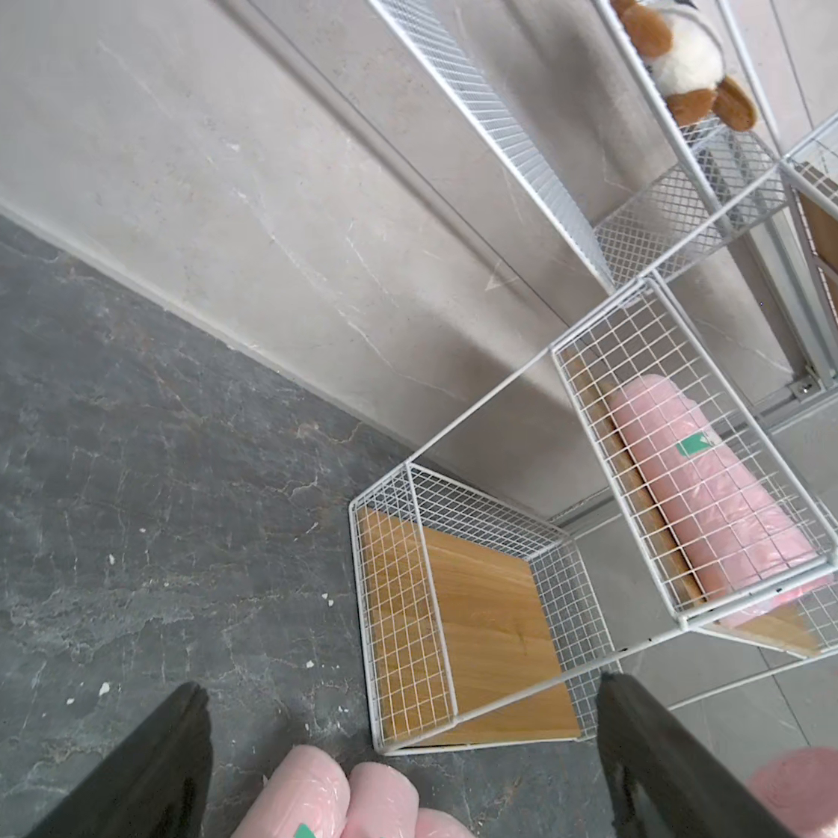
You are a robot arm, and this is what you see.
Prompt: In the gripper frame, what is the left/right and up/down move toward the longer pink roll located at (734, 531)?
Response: Right by 167 mm / down by 70 mm.

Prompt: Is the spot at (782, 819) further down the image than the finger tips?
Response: Yes.

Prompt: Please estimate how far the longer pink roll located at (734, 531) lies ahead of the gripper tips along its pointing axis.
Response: 144 mm.

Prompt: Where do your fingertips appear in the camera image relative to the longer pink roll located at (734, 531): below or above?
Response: Below.

